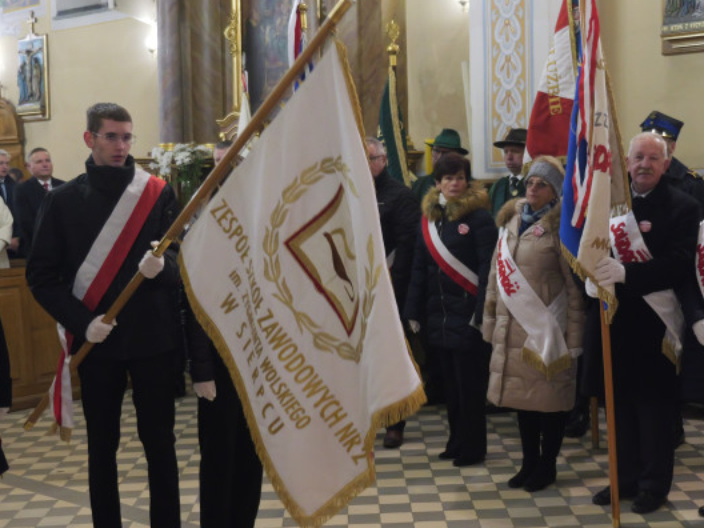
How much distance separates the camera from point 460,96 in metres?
8.99

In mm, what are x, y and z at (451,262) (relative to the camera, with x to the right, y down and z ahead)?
(550, -12, 5732)

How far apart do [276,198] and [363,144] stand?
13.0 inches

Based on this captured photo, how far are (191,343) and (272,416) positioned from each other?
3.20ft

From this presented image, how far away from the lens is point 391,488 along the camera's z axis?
18.0 feet

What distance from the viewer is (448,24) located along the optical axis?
29.6ft

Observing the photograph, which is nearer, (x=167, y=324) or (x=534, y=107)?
(x=167, y=324)

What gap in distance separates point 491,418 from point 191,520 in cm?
264

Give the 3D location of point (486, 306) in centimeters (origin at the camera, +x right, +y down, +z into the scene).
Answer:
(68, 21, 528)

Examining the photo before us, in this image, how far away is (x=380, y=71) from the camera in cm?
907

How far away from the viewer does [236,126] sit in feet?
32.2

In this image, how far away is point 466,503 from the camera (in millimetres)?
5160

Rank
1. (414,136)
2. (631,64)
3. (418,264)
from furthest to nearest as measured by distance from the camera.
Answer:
1. (414,136)
2. (631,64)
3. (418,264)

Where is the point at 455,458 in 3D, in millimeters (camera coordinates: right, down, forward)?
(588, 1098, 5898)

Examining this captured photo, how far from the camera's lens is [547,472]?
5.30 metres

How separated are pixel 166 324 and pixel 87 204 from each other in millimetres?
542

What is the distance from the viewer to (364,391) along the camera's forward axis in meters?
3.31

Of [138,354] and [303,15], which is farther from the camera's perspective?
[303,15]

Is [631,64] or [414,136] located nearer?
[631,64]

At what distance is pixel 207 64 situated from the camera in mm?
10981

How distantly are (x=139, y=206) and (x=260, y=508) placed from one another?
1.87 m

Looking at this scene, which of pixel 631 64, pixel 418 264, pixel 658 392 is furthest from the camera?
pixel 631 64

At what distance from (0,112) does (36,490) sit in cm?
1017
